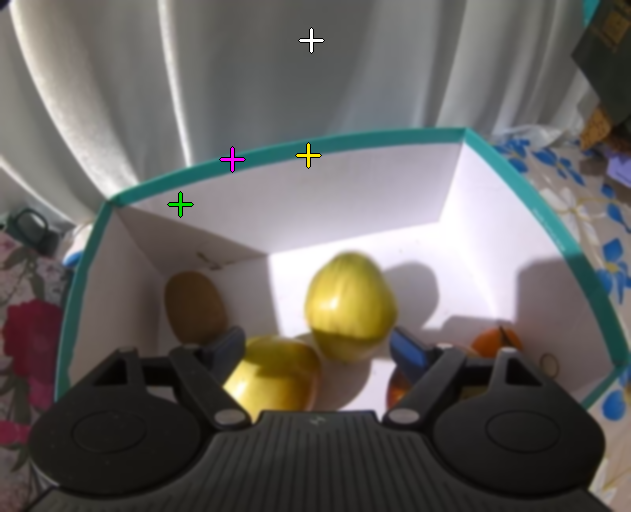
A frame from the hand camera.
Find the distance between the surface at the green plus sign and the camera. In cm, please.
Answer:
19.9cm.
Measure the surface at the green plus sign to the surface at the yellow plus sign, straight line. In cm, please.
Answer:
10.0cm.
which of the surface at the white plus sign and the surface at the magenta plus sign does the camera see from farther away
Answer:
The surface at the white plus sign.
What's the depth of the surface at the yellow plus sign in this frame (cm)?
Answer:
19.4cm.
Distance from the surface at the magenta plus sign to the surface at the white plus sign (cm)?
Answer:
17.7cm.
